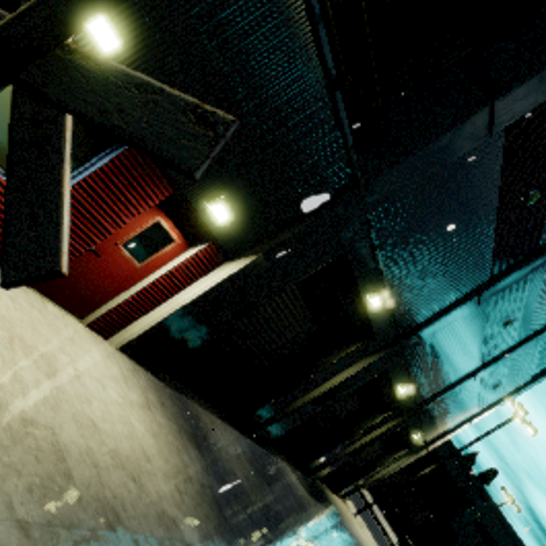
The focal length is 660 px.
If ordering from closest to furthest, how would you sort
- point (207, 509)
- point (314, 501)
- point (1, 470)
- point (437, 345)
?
point (1, 470) < point (207, 509) < point (437, 345) < point (314, 501)

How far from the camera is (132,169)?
849 cm

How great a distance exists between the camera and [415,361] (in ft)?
68.1

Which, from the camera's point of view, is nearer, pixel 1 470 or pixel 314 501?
pixel 1 470

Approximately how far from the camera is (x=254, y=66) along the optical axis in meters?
8.27

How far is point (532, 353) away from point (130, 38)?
24951 mm

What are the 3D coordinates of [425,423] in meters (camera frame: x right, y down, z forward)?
(6.59, 6.61, 28.48)

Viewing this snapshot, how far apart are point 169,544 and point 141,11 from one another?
20.0 feet

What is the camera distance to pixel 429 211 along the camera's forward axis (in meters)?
13.5

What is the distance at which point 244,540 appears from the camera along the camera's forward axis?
11107 millimetres

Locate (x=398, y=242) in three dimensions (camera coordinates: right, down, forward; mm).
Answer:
(2559, -589, 13819)

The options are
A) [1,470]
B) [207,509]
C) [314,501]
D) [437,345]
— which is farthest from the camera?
[314,501]

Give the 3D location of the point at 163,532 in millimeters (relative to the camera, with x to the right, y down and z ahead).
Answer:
(-1377, 3263, 7940)

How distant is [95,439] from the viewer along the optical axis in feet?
25.5

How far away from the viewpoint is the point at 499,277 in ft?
59.7

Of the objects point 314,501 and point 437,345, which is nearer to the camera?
point 437,345

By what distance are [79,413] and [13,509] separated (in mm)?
2617

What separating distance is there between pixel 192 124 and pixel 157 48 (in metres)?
6.49

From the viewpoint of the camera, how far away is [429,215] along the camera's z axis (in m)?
13.6

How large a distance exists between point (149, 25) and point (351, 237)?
6.52m

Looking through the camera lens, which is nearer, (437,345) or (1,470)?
(1,470)

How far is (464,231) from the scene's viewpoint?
15059mm

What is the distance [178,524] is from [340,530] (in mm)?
17490
